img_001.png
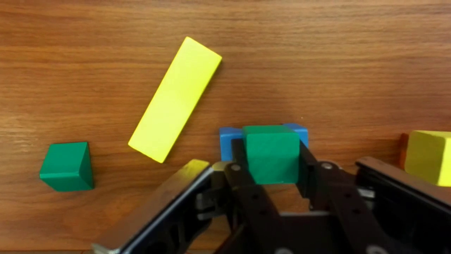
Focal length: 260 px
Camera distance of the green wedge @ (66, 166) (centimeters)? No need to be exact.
19 centimetres

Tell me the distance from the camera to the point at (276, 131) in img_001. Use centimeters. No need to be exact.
15 centimetres

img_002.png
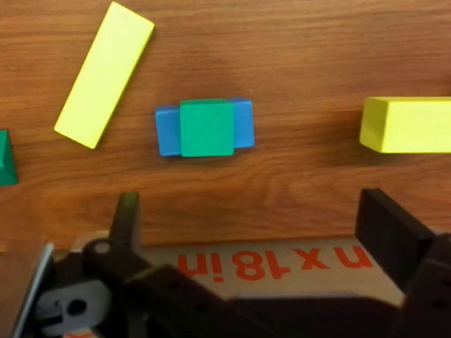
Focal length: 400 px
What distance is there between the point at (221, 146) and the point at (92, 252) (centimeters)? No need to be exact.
13 centimetres

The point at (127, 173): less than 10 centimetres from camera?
Nope

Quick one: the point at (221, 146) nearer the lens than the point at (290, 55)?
Yep

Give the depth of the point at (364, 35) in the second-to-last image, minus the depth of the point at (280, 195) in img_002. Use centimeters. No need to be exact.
-11 centimetres

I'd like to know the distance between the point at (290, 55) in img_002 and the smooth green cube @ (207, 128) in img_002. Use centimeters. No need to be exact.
9 centimetres

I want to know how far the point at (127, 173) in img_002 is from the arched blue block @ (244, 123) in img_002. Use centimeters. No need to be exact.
9 centimetres

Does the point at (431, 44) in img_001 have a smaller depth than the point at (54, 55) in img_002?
Yep

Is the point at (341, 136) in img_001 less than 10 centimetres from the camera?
Nope

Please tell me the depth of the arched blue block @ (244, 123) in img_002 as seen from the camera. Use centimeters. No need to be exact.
25 centimetres

